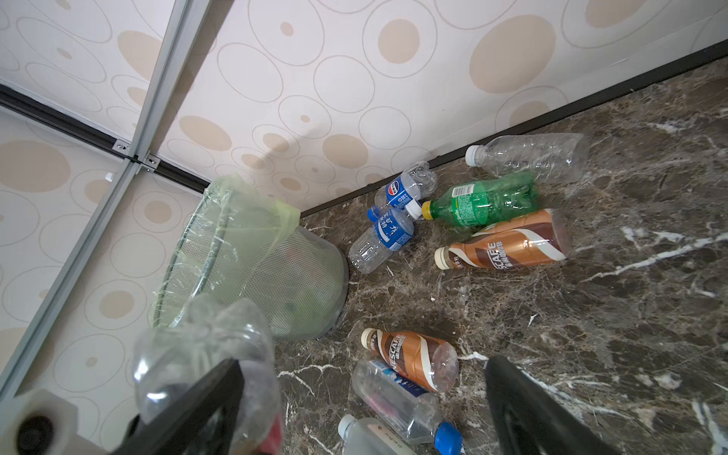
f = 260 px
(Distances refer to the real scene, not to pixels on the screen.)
Give an estimate of the distance between point <247, 280> and point <640, 386>.
about 46.5 centimetres
Distance of point <640, 386> from the lens?
about 23.9 centimetres
Looking at this photo, what's the depth of point <585, 436>?
about 5.7 centimetres
So how far away from us is point <247, 280> in this picture?
about 38.6 centimetres
What's the z-distance of point <638, 249> from the camera?
about 27.2 centimetres
